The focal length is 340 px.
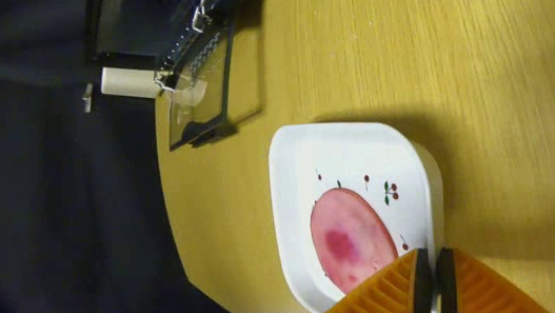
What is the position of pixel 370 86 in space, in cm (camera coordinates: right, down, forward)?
(6.1, -5.3, 22.0)

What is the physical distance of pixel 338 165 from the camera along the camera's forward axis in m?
0.217

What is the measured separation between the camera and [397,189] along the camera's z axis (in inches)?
6.79

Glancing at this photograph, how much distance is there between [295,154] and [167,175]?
24.56 inches

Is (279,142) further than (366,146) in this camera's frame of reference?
Yes

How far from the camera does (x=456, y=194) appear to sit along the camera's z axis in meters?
0.175

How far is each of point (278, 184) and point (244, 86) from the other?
0.162 metres

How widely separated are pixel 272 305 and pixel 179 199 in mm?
389

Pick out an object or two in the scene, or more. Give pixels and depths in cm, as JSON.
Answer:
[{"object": "plate", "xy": [348, 157], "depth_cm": 20.7}, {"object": "flat pink slice", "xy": [348, 238], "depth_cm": 21.4}]

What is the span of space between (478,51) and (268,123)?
0.230 m

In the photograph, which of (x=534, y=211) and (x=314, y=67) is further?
(x=314, y=67)

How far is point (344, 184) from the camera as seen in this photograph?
0.214m

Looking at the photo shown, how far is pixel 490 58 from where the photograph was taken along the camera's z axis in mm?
142

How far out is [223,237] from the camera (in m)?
0.531

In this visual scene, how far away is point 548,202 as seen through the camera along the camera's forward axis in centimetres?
12.9

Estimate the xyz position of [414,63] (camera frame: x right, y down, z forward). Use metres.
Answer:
(0.079, -0.063, 0.185)

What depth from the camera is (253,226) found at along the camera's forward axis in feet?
1.383

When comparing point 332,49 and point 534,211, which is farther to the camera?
point 332,49
